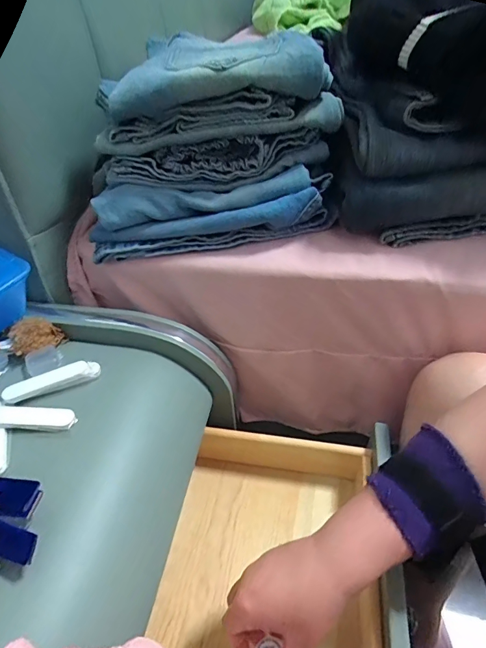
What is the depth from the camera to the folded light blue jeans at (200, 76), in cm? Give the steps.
Edge pixels: (97, 92), (328, 65)
Actual span across the line of sight ≈ 26.7 cm
Span in the image = sqrt((328 - 97)^2 + (92 - 65)^2) = 233 px
Focal length ≈ 400 px
Distance = focal length * actual span / span in the image = 400 * 26.7 / 233 = 45.8 cm
